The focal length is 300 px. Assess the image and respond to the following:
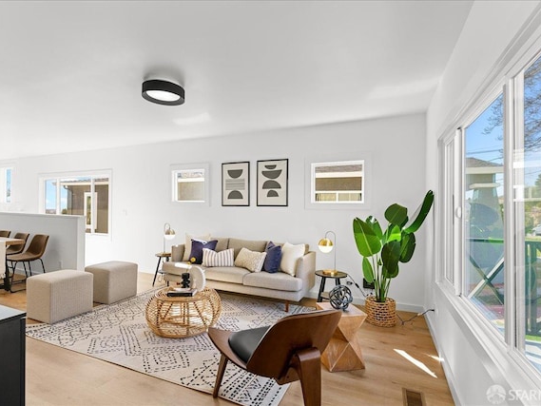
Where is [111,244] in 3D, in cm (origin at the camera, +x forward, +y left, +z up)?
(621, 331, -87)

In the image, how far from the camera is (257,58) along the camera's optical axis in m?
2.44

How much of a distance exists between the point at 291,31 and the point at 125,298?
3.90 meters

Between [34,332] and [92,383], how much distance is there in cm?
136

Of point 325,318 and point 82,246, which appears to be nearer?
point 325,318

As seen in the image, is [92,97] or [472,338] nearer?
[472,338]

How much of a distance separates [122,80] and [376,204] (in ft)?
11.0

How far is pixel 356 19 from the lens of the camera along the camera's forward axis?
6.33 feet

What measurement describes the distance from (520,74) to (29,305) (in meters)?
4.62

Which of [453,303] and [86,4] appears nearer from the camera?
[86,4]

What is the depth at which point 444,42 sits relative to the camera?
222 centimetres

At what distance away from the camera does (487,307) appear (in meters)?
1.82

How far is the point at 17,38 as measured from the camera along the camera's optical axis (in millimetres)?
2077

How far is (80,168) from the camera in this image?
653 centimetres

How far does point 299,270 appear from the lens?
3.88 meters

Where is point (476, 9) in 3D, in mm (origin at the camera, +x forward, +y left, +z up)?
(1761, -1175, 1107)

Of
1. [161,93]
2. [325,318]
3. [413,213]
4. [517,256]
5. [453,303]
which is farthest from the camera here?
[413,213]

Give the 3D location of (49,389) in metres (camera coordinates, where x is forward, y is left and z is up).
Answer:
(2.10, 1.56, -1.32)

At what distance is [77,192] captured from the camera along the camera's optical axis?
6711 mm

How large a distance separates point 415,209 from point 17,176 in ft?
29.4

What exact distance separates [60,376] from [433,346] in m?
3.25

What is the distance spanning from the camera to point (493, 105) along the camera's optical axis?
5.73ft

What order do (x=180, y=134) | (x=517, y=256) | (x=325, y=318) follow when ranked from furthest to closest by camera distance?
(x=180, y=134)
(x=325, y=318)
(x=517, y=256)
